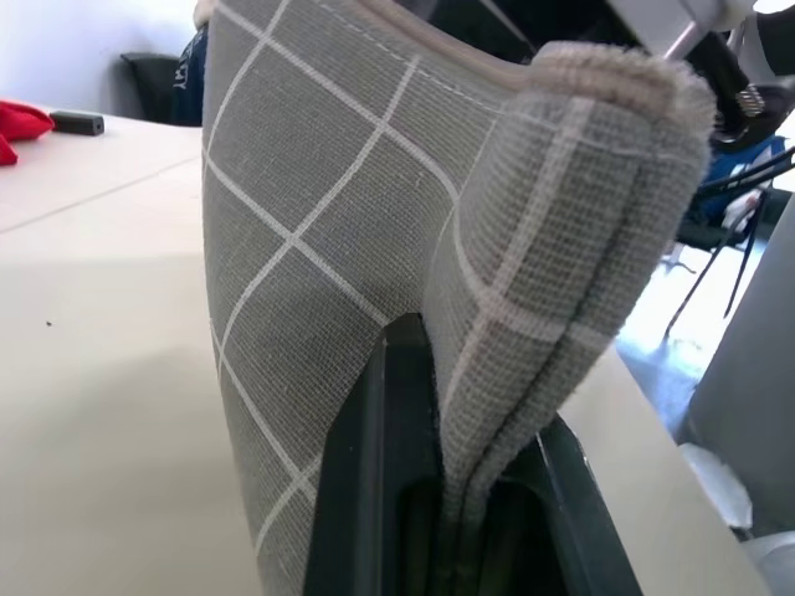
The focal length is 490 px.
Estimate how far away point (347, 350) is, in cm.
9.4
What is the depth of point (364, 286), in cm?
9.5
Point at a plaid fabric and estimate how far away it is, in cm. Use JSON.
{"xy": [385, 185], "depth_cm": 9.5}
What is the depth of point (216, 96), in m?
0.122
